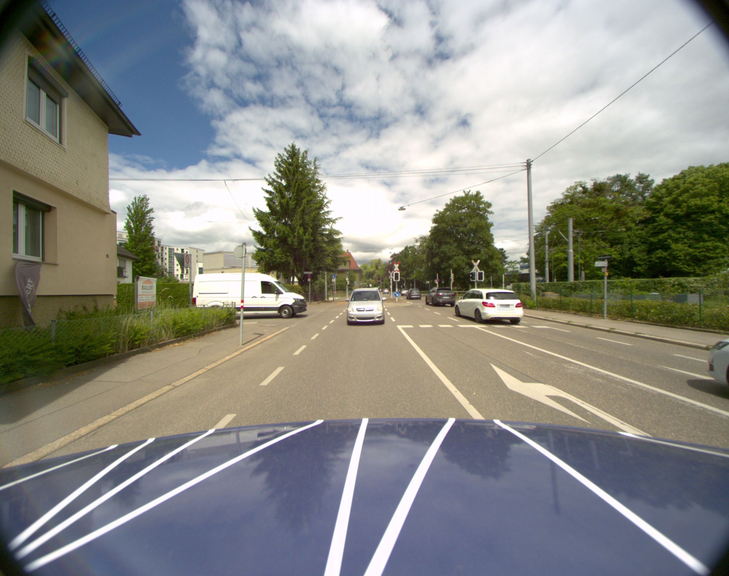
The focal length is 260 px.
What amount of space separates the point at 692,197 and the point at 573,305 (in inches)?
1396

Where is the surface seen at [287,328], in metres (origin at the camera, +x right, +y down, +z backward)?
(-3.46, 1.65, -11.35)

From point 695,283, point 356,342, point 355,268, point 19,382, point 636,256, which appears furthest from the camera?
point 355,268

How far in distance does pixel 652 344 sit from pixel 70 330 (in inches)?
613

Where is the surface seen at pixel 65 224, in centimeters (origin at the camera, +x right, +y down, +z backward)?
(-773, -171, -660)

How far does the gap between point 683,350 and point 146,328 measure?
1394cm

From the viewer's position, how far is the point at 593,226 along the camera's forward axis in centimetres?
3543

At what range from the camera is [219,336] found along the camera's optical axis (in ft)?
28.8

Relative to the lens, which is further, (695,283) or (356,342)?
(695,283)

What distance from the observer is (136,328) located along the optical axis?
612cm

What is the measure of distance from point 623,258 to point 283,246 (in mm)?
46886

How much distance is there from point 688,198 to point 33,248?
5492 centimetres

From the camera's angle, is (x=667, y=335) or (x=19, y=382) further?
(x=667, y=335)

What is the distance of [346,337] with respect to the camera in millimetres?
9019

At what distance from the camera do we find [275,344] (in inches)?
324

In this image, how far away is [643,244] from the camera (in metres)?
36.6

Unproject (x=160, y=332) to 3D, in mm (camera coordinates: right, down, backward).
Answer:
(-5378, 1100, -6707)

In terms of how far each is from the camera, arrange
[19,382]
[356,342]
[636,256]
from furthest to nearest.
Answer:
[636,256] > [356,342] > [19,382]

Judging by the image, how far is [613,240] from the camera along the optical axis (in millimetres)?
37935

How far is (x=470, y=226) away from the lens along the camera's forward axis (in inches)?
1688

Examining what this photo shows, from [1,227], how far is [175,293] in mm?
18218

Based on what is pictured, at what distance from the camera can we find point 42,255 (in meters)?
6.16

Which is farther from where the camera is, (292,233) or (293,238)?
(292,233)
